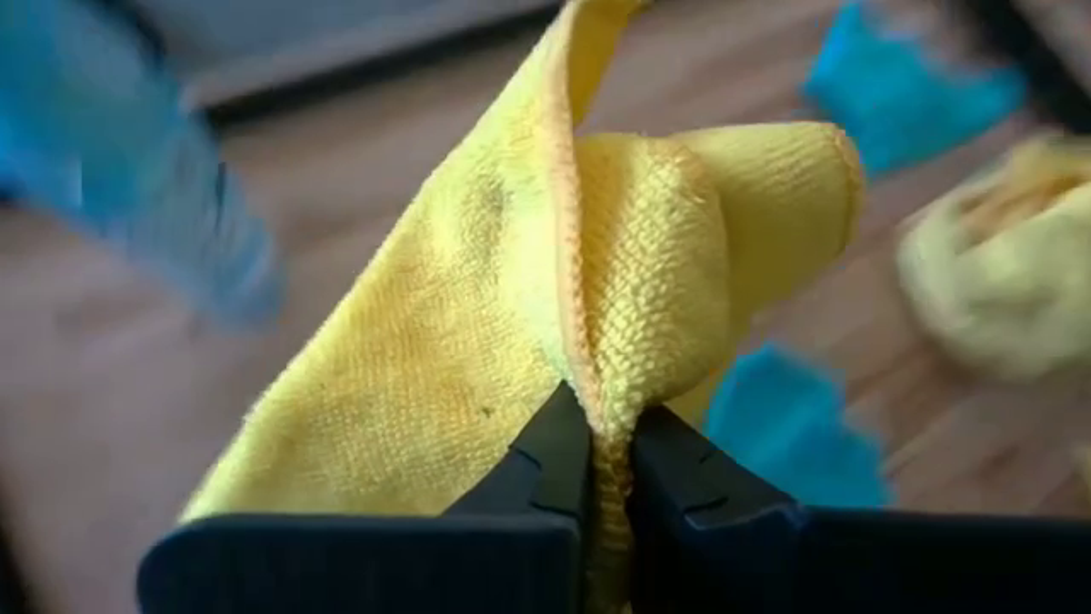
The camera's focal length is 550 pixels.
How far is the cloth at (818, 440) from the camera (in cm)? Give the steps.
Physical size: about 13.1 cm
Endpoints: (723, 380), (886, 483)
Apparent size = sqrt((886 - 723)^2 + (483 - 380)^2) = 193 px
Depth = focal length * physical size / apparent size = 550 * 13.1 / 193 = 37.3 cm
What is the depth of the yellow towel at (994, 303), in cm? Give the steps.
Physical size: about 15.0 cm
Endpoints: (994, 169), (994, 376)
Apparent size = 376 - 169 = 207 px
Depth = focal length * physical size / apparent size = 550 * 15.0 / 207 = 39.9 cm
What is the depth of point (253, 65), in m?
0.378
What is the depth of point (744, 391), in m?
0.360
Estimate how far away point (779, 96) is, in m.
0.473
